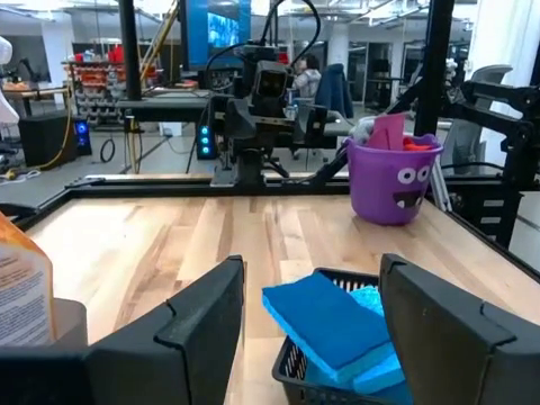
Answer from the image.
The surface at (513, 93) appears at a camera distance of 0.683 metres.
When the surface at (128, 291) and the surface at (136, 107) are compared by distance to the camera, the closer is the surface at (128, 291).
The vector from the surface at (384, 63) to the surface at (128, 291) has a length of 4.758 metres.
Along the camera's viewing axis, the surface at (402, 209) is 0.580 metres out.
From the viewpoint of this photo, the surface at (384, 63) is 4.516 metres away.
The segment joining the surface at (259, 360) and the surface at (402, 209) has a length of 0.364 metres.
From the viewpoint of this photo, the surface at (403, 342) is 0.088 metres away.
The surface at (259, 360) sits 0.324 metres from the camera.
